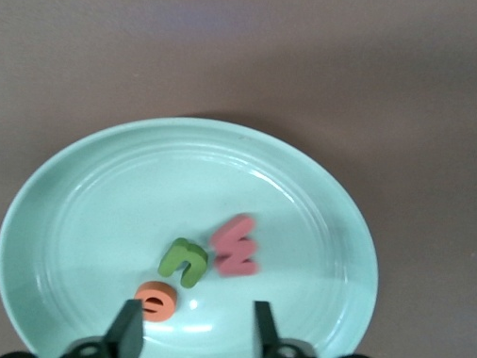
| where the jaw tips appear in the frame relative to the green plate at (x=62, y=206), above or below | below |
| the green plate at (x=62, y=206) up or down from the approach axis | up |
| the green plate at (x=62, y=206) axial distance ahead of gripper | 3.3 centimeters |
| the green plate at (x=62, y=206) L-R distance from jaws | 7.3 centimeters to the left |
